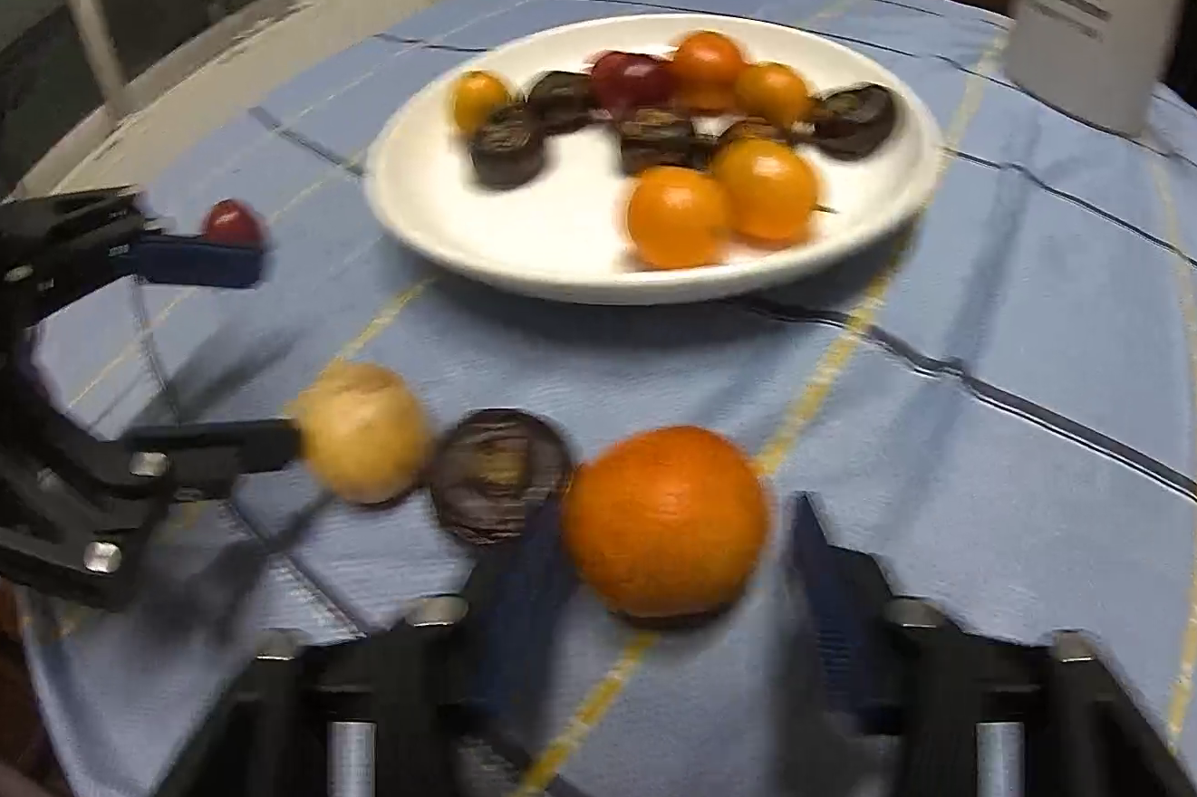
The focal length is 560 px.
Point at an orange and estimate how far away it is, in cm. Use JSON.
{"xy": [667, 517], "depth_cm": 10.4}
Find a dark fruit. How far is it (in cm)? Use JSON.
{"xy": [229, 223], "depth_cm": 20.7}
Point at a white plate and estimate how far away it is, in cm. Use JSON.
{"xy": [551, 235], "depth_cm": 21.3}
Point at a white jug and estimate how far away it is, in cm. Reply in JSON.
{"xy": [1065, 11], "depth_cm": 26.9}
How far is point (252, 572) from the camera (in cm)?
12.8
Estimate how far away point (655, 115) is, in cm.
22.6
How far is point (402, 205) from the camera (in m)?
0.201
